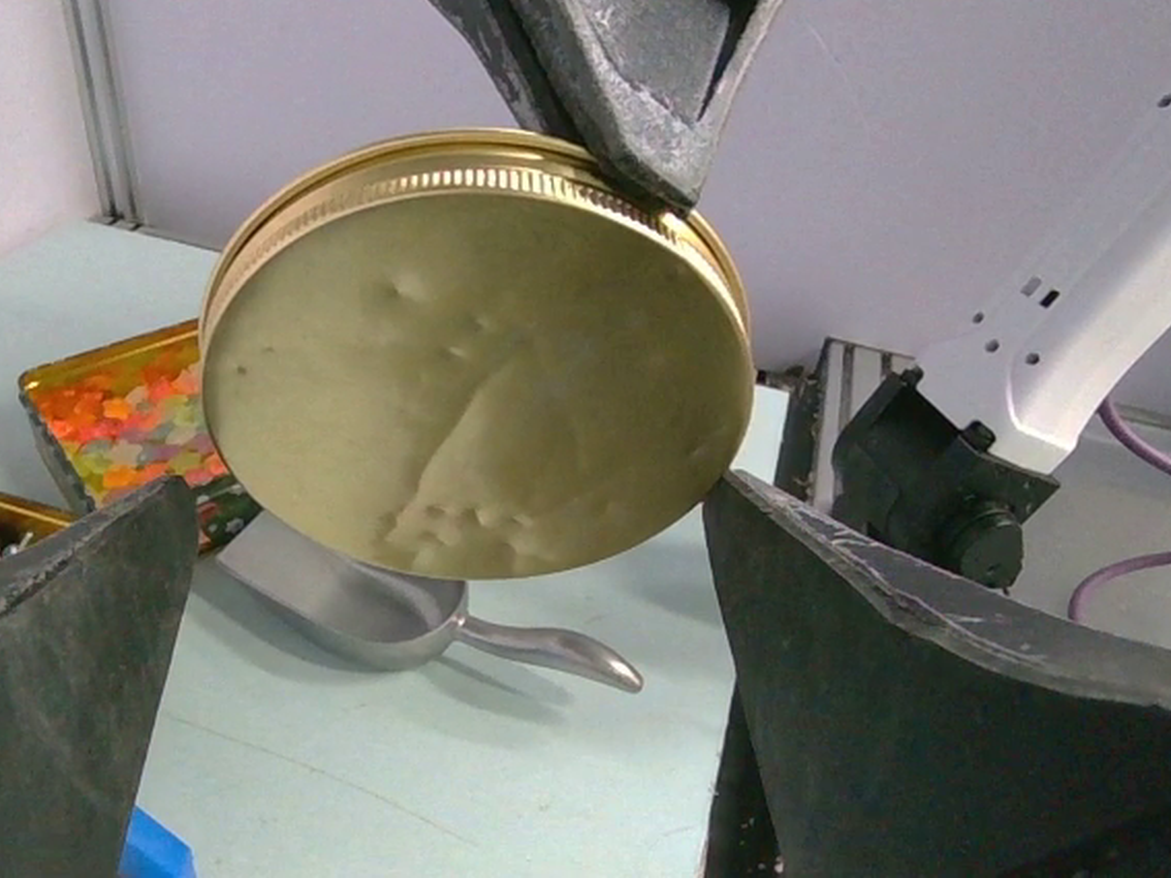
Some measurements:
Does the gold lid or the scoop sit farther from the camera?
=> the scoop
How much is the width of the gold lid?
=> 0.074 m
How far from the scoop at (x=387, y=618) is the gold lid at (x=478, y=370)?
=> 0.383 m
